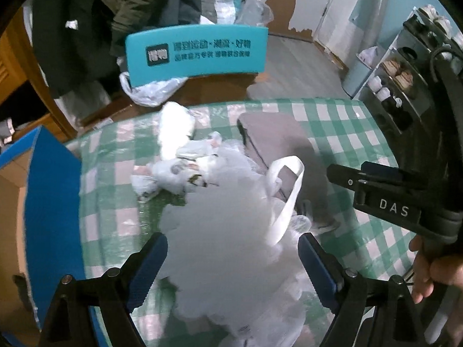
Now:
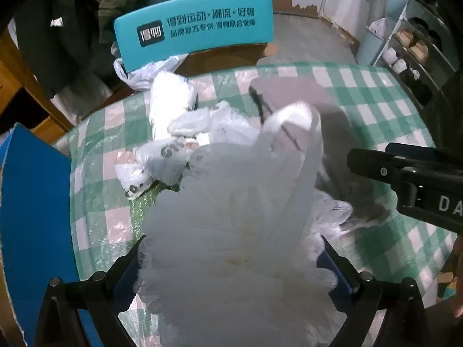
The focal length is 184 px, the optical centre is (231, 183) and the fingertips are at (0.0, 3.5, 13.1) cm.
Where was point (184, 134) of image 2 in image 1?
[187, 157]
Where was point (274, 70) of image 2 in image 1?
[259, 106]
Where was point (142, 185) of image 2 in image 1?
[153, 193]
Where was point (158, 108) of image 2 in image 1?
[166, 134]
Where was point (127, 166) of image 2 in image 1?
[142, 177]
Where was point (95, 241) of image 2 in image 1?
[105, 234]
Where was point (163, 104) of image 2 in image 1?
[170, 131]
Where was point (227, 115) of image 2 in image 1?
[219, 142]
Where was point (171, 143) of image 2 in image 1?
[178, 164]
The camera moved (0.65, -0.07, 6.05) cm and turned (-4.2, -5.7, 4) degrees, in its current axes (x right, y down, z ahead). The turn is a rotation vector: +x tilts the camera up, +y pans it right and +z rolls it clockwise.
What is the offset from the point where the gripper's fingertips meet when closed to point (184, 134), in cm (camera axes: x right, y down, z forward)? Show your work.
Match in image 1: (187, 157)
Lens distortion: small
Corrected for the turn = (187, 157) rotated by (4.2, 5.7, -4) degrees = (203, 146)
Parallax in x = 203 − 184 = 19 px
Pixels from centre = 203 − 231 = -28 px
Depth = (focal length × move right − pixels from centre × move ahead) / parallax = (184 × 0.65 − (-28) × 6.05) / 19 = (119.6 − (-169.4)) / 19 = 289 / 19 = 15.2 cm
Right of the camera ≈ -4.1 cm
Down from the camera ≈ -4.3 cm
From the fingertips = (right, down, depth) − fingertips = (-4.1, -4.3, 15.2) − (0.0, 3.5, 13.1) = (-4.1, -7.8, 2.1) cm
Between the fingers? no
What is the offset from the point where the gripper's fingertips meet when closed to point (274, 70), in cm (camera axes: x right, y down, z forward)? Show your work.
Match in image 1: (259, 106)
Lens distortion: too large to triangulate
Depth ≈ 21.1 cm
Right of the camera ≈ 5.8 cm
Down from the camera ≈ -15.3 cm
From the fingertips = (right, down, depth) − fingertips = (5.8, -15.3, 21.1) − (0.0, 3.5, 13.1) = (5.8, -18.8, 8.0) cm
Between the fingers? no
